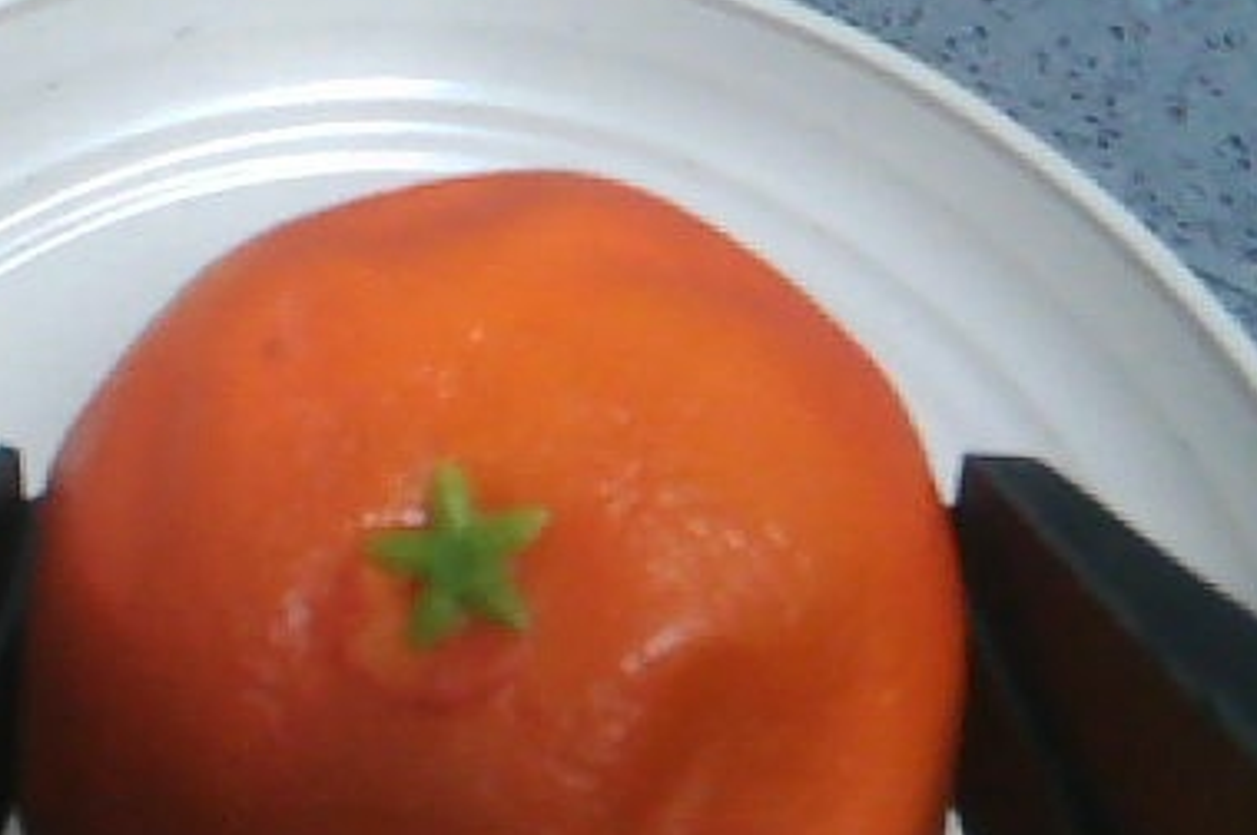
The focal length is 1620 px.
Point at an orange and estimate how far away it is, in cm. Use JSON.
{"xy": [492, 677], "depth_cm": 8.6}
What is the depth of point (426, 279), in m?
0.102
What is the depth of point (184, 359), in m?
0.103
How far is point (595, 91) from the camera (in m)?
0.202
